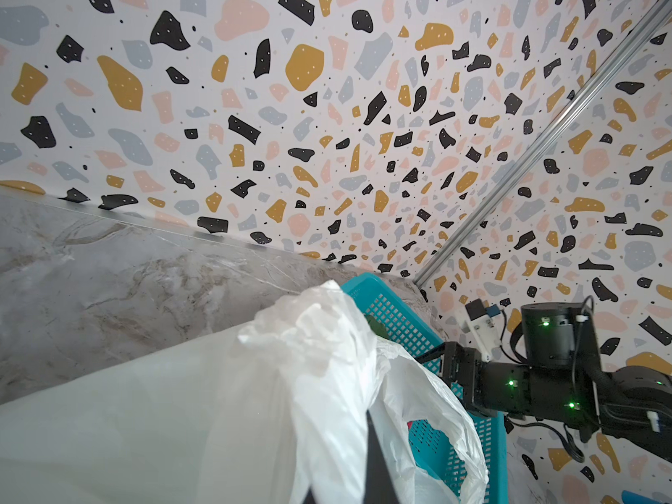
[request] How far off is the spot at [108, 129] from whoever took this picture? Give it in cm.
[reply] 44.1 cm
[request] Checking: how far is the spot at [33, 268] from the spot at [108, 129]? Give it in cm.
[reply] 20.2 cm
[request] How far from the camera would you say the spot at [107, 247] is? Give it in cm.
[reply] 43.9 cm
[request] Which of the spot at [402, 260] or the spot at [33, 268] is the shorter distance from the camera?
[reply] The spot at [33, 268]
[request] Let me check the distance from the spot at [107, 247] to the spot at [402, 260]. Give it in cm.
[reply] 70.3 cm
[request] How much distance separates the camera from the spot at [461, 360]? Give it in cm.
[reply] 35.0 cm
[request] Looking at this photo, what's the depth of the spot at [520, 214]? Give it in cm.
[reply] 74.9 cm
